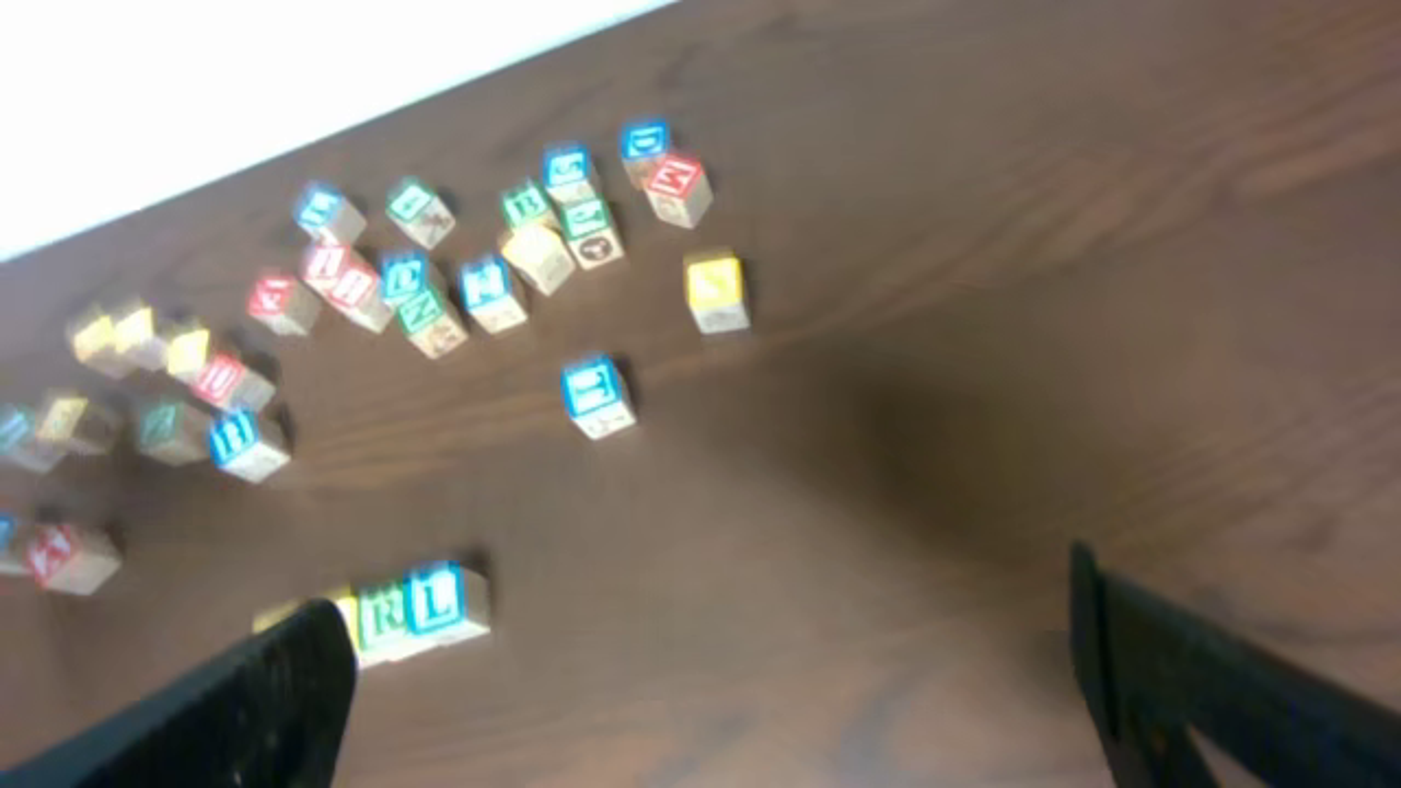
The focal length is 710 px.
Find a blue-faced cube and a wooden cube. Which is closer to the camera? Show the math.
Blue-faced cube: pixel (592, 381), depth ≈ 39.7 cm
Wooden cube: pixel (679, 187), depth ≈ 44.6 cm
Compare the depths: 39.7 < 44.6
Answer: blue-faced cube
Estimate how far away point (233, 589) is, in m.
0.430
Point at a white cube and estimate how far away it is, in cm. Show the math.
Location: (250, 452)
Edge pixels: (210, 429), (286, 463)
Span in pixels = √((286 − 210)² + (463 − 429)²) = 83 px
Physical span ≈ 5.0 cm
Depth = focal length × physical span / span in pixels = 710 × 5.0 / 83 = 42.8 cm
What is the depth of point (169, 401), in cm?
51.4
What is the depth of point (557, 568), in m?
0.387
